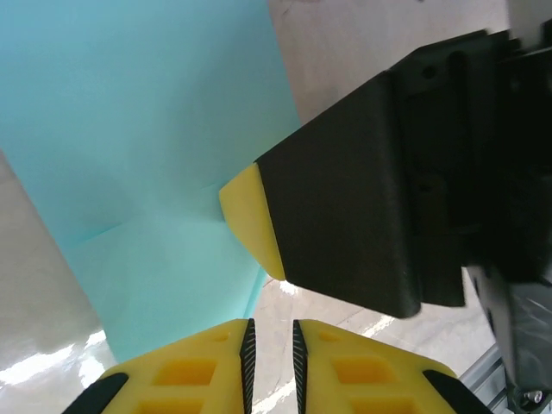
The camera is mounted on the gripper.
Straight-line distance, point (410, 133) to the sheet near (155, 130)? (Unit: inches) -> Approximately 3.1 in
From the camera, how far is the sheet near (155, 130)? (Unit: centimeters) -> Approximately 11.1 cm
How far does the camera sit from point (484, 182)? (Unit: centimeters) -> Approximately 7.5 cm
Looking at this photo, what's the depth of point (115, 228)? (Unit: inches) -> Approximately 4.3 in
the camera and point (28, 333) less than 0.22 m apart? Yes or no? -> Yes
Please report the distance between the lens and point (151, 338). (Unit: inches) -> Approximately 4.7 in
